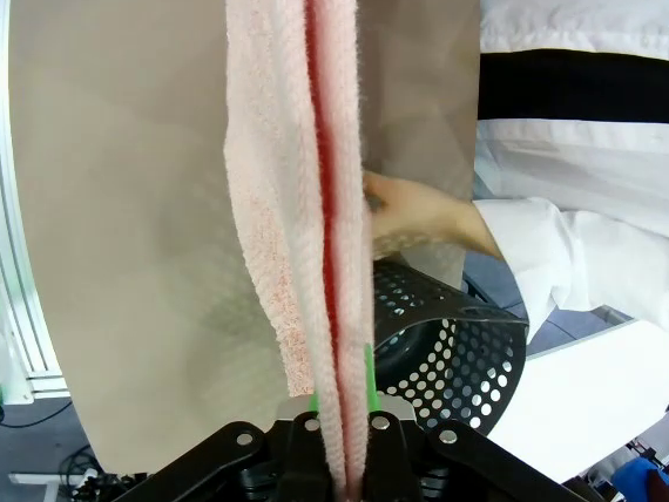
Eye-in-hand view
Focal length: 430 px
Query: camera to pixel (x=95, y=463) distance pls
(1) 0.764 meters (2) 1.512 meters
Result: 2
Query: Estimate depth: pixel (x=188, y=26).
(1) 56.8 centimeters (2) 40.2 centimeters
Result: 2
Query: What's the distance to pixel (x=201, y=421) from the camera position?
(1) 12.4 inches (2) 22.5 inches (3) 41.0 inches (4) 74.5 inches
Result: 2
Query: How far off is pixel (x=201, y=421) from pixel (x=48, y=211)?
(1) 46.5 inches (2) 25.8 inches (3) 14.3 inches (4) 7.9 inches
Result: 3
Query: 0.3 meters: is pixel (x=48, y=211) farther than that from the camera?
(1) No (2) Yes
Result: 2
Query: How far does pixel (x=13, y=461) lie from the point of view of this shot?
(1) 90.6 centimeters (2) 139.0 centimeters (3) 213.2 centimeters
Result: 2
